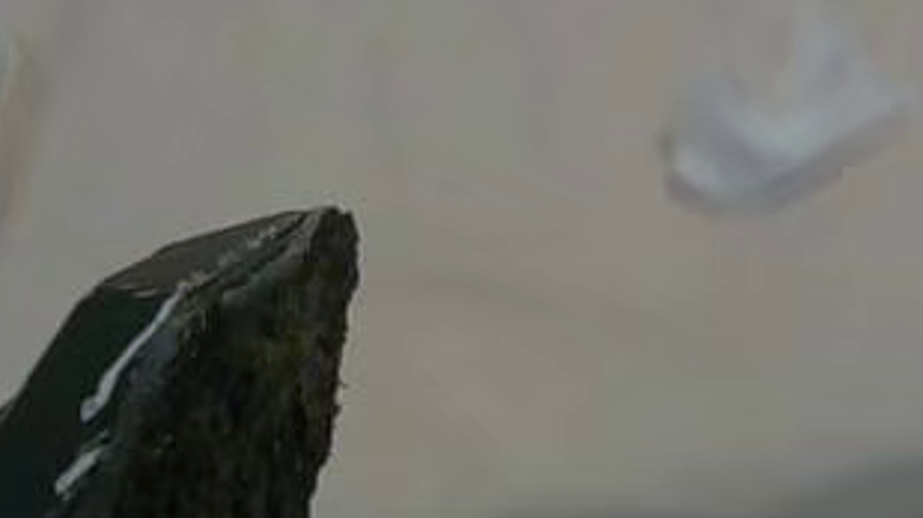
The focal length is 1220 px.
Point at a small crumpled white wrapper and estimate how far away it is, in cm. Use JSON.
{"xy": [778, 120], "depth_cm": 43.0}
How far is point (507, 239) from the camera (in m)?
0.437
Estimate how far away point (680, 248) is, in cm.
41.9
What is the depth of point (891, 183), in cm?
41.0
